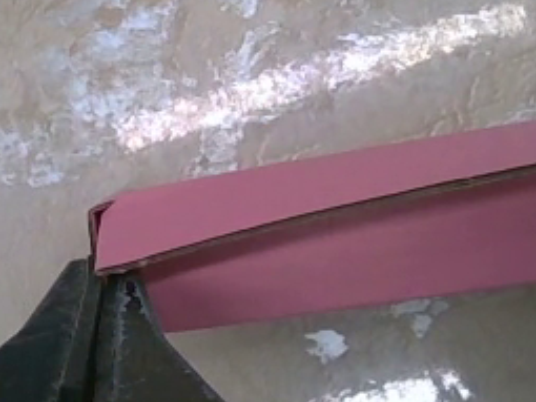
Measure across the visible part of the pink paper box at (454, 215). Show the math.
Actual span ~ 2.8 cm
Edges: (446, 135), (463, 290)
Span in pixels = sqrt((463 - 446)**2 + (290 - 135)**2) = 156 px
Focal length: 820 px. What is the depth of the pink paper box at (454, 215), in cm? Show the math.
Distance = focal length * actual span / span in pixels = 820 * 2.8 / 156 = 14.7 cm
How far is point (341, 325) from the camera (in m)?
0.23
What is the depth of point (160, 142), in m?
0.23
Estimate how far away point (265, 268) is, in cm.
14.6
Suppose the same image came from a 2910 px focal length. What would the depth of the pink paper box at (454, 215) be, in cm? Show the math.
Distance = focal length * actual span / span in pixels = 2910 * 2.8 / 156 = 52.2 cm
